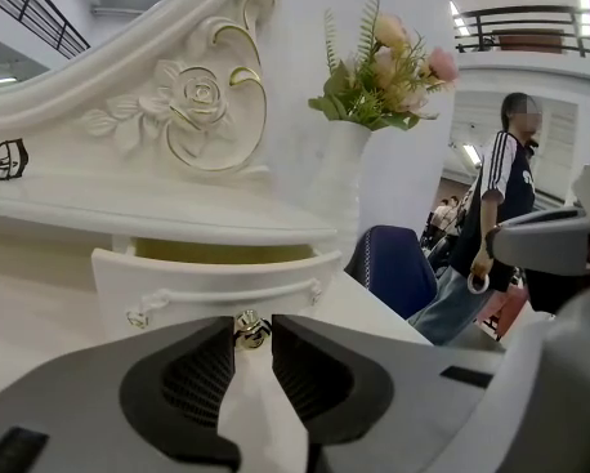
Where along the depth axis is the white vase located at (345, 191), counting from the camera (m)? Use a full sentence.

The white vase located at (345, 191) is at a depth of 0.232 m.

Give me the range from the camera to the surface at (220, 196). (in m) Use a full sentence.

Looking through the camera, the surface at (220, 196) is about 0.189 m away.

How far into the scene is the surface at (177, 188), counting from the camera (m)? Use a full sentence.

The surface at (177, 188) is at a depth of 0.173 m.

